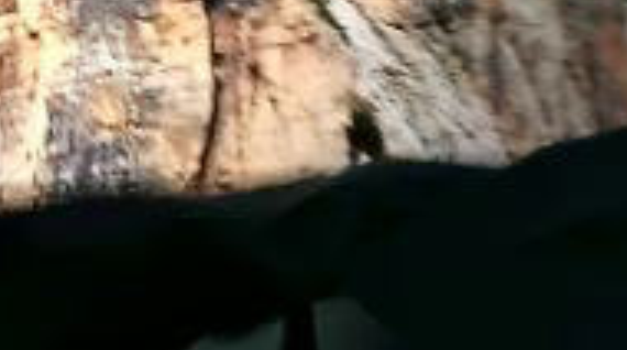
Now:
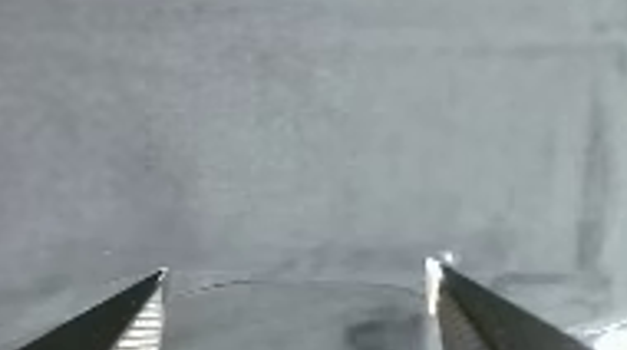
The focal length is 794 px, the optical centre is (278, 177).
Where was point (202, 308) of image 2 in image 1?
out of view
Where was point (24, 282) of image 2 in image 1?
out of view
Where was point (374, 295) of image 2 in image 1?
out of view
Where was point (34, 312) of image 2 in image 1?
out of view
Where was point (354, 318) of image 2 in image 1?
out of view
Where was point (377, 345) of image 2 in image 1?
out of view
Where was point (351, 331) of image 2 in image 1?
out of view
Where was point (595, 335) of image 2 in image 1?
out of view
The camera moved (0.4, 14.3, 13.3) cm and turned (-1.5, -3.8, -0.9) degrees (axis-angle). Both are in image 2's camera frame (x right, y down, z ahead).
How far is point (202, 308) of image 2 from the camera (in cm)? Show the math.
Same point in image 1: out of view, so can't triangulate
Depth ≈ 28.6 cm
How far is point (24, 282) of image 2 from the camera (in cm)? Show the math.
Same point in image 1: out of view, so can't triangulate
Depth ≈ 25.9 cm
